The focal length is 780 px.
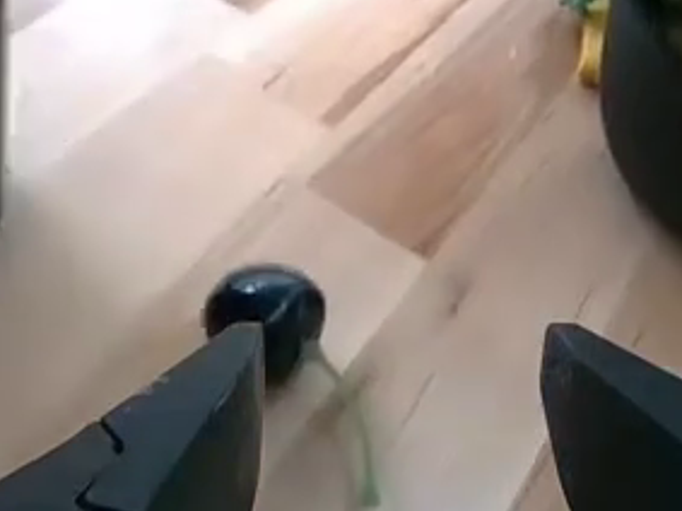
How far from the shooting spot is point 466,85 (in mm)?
236

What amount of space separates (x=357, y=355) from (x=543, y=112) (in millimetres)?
105

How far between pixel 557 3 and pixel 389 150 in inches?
3.97

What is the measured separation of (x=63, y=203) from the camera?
18.9cm

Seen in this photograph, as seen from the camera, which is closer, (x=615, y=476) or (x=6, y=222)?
(x=615, y=476)

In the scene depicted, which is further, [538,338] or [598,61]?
[598,61]

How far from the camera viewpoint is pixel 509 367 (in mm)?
180

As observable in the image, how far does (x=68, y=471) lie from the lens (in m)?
0.065

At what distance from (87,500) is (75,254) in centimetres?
12.9

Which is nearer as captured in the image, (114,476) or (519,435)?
(114,476)

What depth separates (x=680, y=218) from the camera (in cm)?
20.2

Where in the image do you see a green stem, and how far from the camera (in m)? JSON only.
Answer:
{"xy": [362, 449], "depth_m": 0.164}

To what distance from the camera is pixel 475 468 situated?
16.5 cm

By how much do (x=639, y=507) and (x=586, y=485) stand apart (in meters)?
0.013

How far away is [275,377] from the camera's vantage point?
16.6 cm

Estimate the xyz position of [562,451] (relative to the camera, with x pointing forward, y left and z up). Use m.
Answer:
(0.100, -0.028, -0.025)

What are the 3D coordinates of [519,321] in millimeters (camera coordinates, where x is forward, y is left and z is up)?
(188, -43, -16)

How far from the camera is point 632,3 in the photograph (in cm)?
17.8
